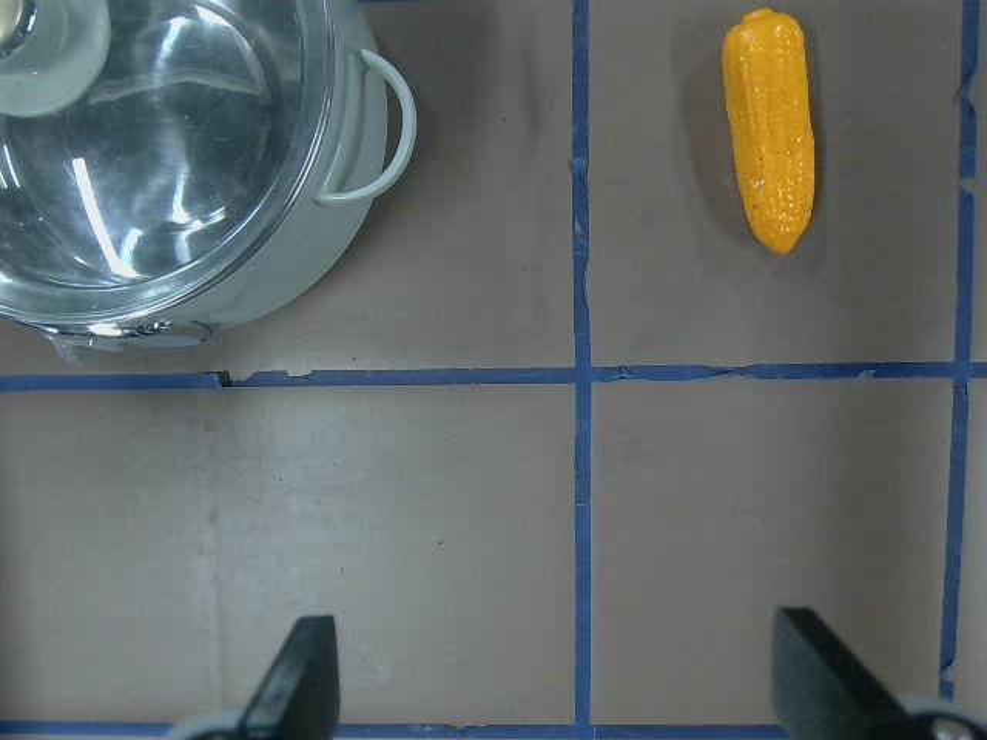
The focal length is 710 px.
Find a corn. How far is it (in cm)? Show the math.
Pixel: (768, 127)
Edges: (732, 133), (811, 126)
Apparent size = sqrt((811 - 732)^2 + (133 - 126)^2) = 79 px
True size ≈ 4.4 cm
Distance from the camera = focal length * true size / apparent size = 710 * 4.4 / 79 = 39.5 cm
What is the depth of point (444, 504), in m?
0.47
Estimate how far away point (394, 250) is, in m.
0.45
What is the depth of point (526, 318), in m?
0.45
